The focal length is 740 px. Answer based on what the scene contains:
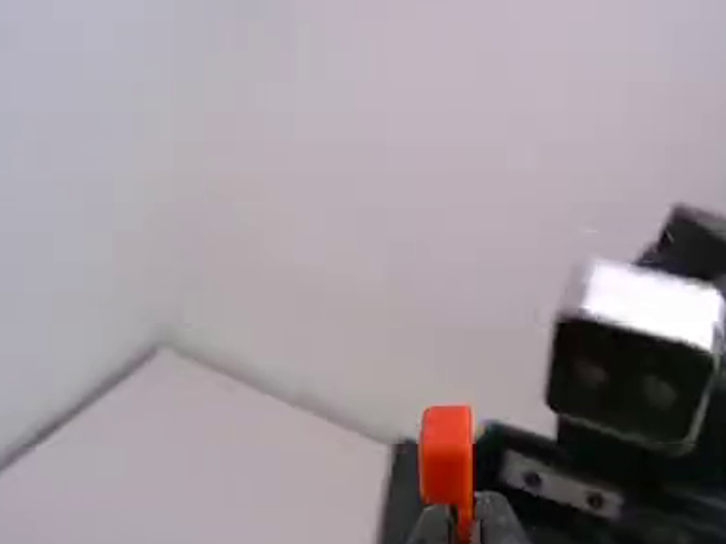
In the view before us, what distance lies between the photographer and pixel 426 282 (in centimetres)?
96.2

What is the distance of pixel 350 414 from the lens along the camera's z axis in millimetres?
1051

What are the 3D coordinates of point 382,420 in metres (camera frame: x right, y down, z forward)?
(0.030, 0.208, 1.040)

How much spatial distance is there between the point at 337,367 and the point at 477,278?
0.239 meters

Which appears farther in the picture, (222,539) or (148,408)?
(148,408)

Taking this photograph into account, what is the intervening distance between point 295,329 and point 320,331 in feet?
0.116

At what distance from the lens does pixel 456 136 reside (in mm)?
896

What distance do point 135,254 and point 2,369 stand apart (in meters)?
0.218

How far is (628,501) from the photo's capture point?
201 millimetres

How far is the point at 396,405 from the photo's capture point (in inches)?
40.43

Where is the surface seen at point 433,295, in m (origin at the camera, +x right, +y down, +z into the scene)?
(0.094, 0.031, 0.964)

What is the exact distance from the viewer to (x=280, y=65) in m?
0.932

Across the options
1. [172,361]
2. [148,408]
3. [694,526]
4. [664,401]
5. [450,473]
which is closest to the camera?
[450,473]

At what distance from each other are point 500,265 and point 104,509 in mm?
520

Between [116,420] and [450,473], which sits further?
[116,420]

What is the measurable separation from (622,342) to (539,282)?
76.8cm

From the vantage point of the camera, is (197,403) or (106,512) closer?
(106,512)

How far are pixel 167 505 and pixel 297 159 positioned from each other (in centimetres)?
43.6

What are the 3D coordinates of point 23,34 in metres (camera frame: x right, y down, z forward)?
(-0.256, -0.181, 0.598)

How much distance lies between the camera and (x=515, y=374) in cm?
96.2

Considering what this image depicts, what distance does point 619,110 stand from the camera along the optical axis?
834 millimetres

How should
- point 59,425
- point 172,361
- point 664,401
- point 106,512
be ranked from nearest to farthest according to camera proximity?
1. point 664,401
2. point 106,512
3. point 59,425
4. point 172,361

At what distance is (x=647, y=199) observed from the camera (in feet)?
2.798
